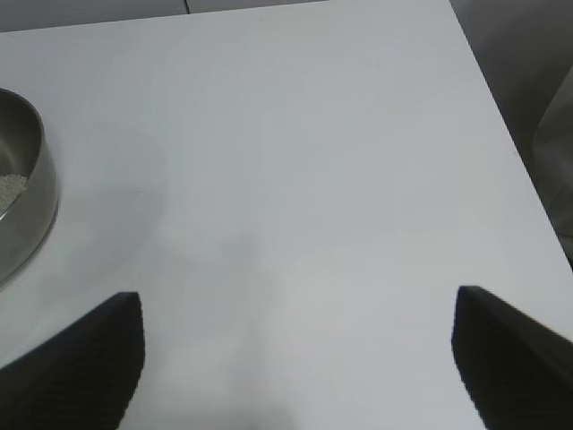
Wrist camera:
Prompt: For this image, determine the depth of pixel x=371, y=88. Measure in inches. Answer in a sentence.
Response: The depth of pixel x=371, y=88 is 19.5 inches.

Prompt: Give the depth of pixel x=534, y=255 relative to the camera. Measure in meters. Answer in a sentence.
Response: Pixel x=534, y=255 has a depth from the camera of 0.361 meters.

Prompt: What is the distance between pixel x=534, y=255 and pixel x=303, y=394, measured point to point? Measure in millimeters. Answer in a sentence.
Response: The estimated distance from pixel x=303, y=394 to pixel x=534, y=255 is 210 millimeters.

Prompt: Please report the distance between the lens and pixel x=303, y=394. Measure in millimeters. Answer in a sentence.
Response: Measured from the camera, pixel x=303, y=394 is 301 millimeters away.

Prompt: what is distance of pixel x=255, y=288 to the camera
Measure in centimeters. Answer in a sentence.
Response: The camera is separated from pixel x=255, y=288 by 35.0 centimeters.

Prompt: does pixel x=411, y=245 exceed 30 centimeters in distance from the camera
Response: yes

